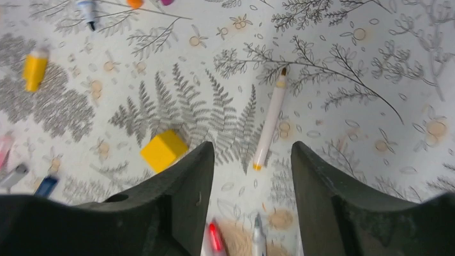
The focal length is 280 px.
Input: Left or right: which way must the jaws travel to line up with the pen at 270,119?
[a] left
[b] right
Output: [b]
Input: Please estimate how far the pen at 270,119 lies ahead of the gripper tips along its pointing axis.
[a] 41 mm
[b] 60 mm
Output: [b]
